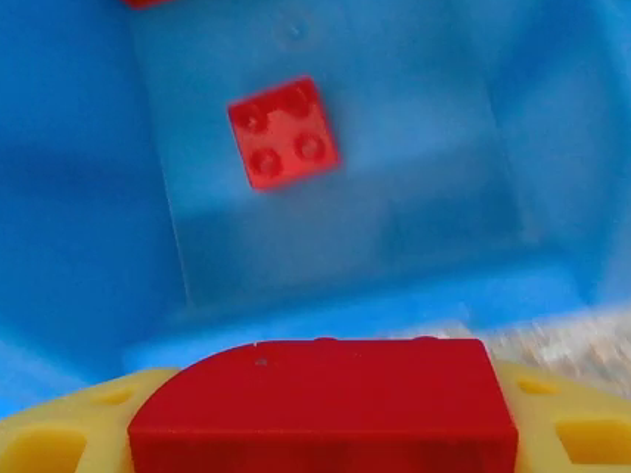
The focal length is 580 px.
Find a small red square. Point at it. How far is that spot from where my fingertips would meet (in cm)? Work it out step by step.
Where the fingertips would meet: pixel (322, 393), depth ≈ 9.3 cm
Small red square: pixel (279, 124), depth ≈ 19.7 cm
Forward = object depth - fingertip depth = 19.7 - 9.3 = 10.4 cm
Right of the fingertips ≈ -1.4 cm
Down from the fingertips ≈ -5.3 cm
Total distance = √(forward² + right² + down²) = √(10.4² + (-1.4)² + (-5.3)²) = 11.8 cm
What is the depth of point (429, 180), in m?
0.206
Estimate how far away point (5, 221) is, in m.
0.131
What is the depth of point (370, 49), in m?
0.213
